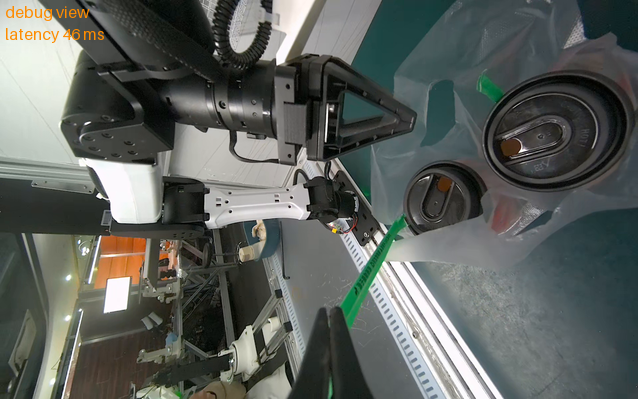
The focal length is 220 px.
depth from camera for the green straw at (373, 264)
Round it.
15 centimetres
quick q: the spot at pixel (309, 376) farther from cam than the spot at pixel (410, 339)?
no
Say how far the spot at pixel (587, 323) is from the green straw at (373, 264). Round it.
32 centimetres
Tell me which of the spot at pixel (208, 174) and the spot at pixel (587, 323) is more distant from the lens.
the spot at pixel (208, 174)
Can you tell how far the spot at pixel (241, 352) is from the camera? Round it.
91 centimetres
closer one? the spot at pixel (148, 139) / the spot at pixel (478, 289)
the spot at pixel (148, 139)
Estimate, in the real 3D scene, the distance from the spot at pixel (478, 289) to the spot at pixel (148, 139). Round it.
47 centimetres
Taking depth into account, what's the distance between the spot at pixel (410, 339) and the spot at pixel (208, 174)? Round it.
74 centimetres
